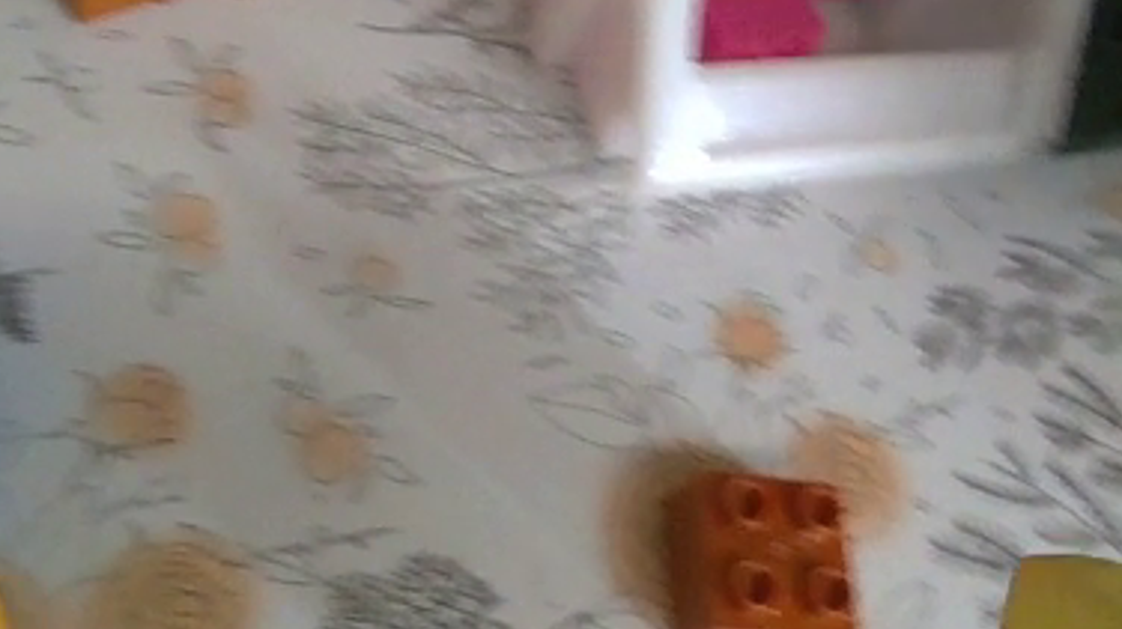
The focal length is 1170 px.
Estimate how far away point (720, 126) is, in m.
0.254
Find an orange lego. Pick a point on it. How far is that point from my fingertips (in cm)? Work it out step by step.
Where the fingertips would meet: pixel (504, 626), depth: about 9.4 cm
Orange lego: pixel (759, 550), depth: about 22.6 cm
Forward = object depth - fingertip depth = 22.6 - 9.4 = 13.2 cm
Right of the fingertips: about 5.2 cm
Down from the fingertips: about 3.3 cm
Total distance = sqrt(forward^2 + right^2 + down^2) = sqrt(13.2^2 + 5.2^2 + 3.3^2) = 14.6 cm
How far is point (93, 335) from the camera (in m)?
0.233
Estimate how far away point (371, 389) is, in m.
0.243
